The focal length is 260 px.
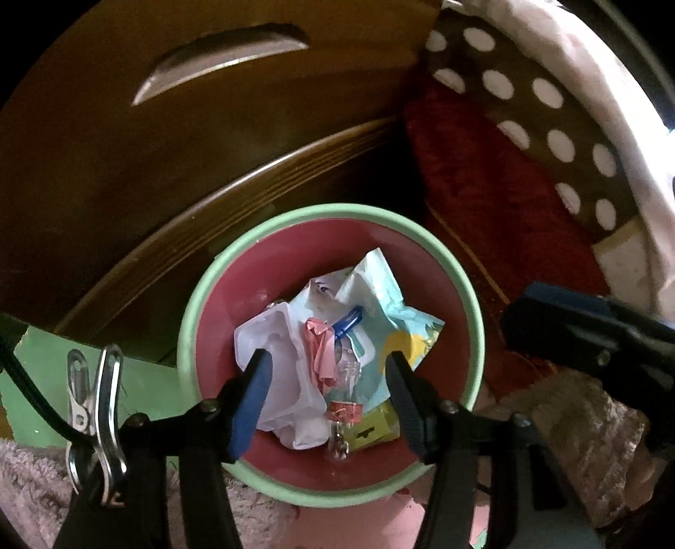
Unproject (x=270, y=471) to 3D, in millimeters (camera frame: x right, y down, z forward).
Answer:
(-40, 130, 148)

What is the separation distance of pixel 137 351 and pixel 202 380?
13.6 centimetres

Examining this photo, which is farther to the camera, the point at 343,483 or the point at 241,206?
the point at 241,206

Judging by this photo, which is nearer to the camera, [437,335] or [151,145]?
[151,145]

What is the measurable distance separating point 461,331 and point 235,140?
23.5 cm

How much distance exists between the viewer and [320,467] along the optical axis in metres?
0.187

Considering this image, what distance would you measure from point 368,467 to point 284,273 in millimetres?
201

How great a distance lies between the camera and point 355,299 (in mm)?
254

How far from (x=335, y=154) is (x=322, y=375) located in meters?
0.208

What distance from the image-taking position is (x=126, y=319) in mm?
178

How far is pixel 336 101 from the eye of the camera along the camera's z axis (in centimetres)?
16.5

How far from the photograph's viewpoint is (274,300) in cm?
28.1

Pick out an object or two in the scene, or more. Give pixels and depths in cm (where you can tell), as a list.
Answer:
- green mat [42,372]
- teal wrapper [380,296]: 23.8 cm
- pink wrapper [321,351]: 23.4 cm
- red label [344,412]: 21.5 cm
- grooved handle [224,59]
- brown polka-dot blanket [527,106]

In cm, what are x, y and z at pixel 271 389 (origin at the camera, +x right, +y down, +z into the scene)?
(-5.2, 9.4, 22.4)

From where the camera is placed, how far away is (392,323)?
9.14 inches

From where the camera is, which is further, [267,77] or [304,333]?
[304,333]

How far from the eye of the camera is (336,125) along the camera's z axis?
0.636 ft

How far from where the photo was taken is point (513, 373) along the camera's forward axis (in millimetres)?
336
